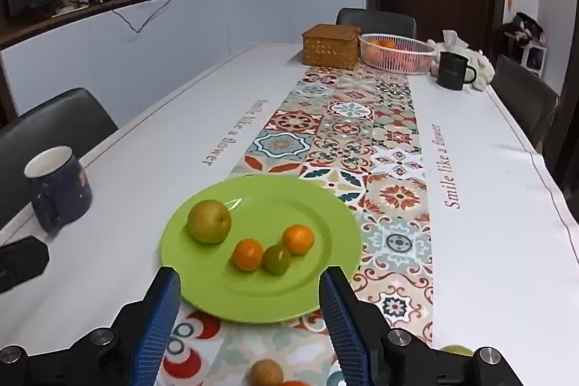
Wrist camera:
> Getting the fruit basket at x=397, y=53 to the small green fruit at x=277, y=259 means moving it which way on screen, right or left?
left
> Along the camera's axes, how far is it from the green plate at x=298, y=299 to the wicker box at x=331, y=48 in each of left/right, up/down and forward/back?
right by 19.1 cm, up by 50.4 cm, forward by 57.8 cm
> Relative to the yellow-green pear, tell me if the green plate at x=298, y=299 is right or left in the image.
right
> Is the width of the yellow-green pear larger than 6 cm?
no
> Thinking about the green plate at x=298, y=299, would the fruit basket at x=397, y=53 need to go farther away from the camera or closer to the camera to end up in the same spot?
closer
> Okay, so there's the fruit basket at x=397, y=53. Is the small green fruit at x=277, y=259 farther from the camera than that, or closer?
closer
